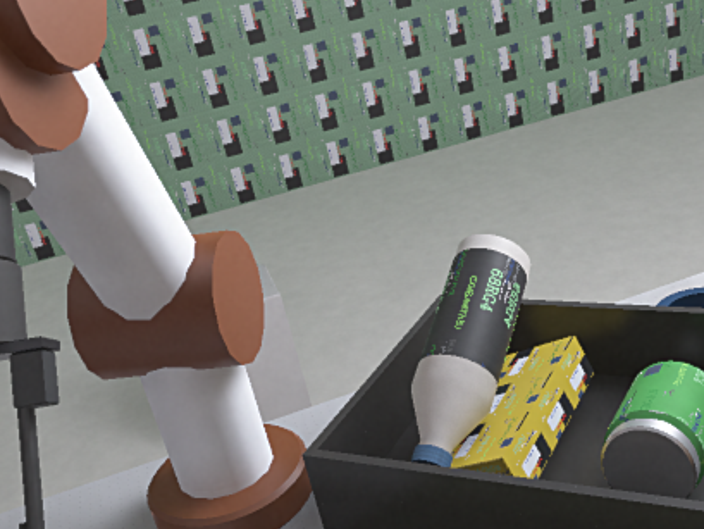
Depth to the bottle at pixel <467, 343>, please. I need it in mm. Leave out the unit. 751
Which is nearer in depth, the jar at pixel <663, 431> or the point at <329, 352>? jar at pixel <663, 431>
Estimate depth: the point at <167, 243>. I need it in mm. Leave out the unit. 694
What's nearer the camera in this picture, the point at <658, 486> or the point at <31, 507>? point at <31, 507>
